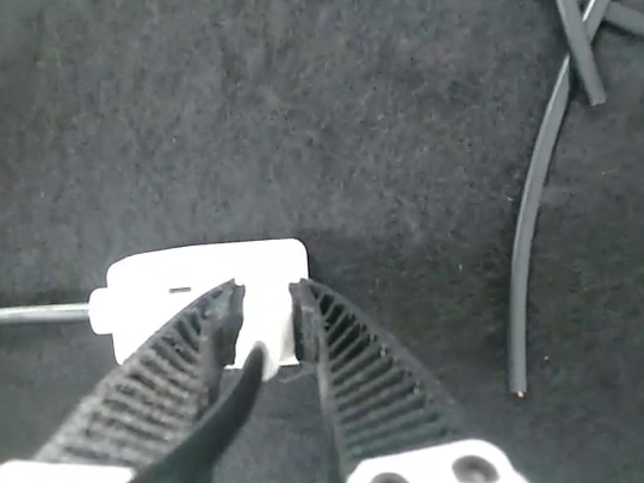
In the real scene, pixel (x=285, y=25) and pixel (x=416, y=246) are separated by 6.4 cm, point to point.
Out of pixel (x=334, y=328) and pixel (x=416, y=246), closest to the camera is pixel (x=334, y=328).
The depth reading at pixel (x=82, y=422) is 8.4 cm.
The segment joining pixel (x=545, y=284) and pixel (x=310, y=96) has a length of 7.6 cm.
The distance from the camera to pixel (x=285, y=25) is 13.3 cm.
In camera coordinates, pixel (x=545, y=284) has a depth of 13.8 cm.
